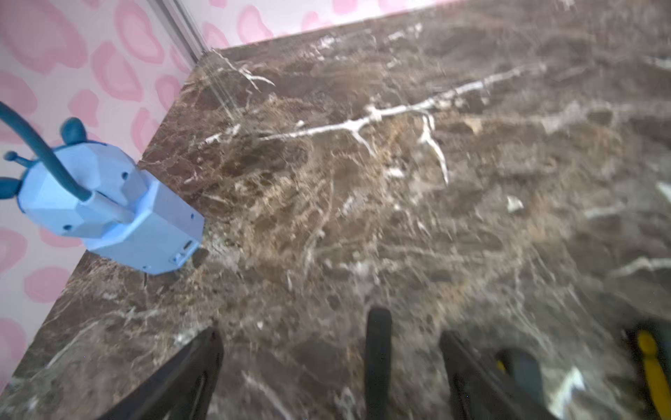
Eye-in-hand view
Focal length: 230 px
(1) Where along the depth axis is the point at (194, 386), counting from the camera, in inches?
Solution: 3.2
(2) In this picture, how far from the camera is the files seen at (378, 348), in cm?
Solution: 13.7
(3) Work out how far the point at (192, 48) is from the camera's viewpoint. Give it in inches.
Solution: 15.5
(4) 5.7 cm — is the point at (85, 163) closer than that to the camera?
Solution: no
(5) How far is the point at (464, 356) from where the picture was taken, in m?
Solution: 0.077
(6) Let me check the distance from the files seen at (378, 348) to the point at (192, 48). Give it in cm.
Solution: 48.8
